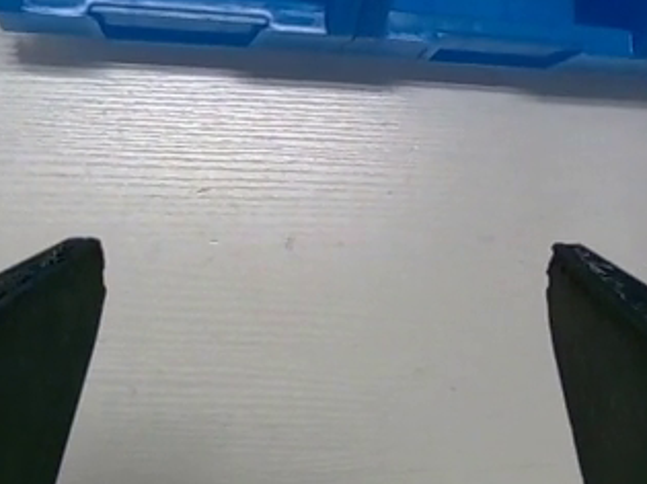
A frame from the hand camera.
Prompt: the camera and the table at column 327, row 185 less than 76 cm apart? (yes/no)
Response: Yes.

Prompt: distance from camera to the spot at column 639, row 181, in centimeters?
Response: Roughly 44.1 cm.

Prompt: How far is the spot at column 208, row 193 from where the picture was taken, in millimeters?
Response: About 392 mm from the camera.

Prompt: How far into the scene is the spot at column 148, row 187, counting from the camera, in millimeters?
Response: Somewhere near 386 mm.

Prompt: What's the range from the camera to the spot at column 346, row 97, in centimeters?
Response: The depth is 40.7 cm.

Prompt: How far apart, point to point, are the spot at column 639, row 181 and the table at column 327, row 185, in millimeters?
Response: Around 178 mm.

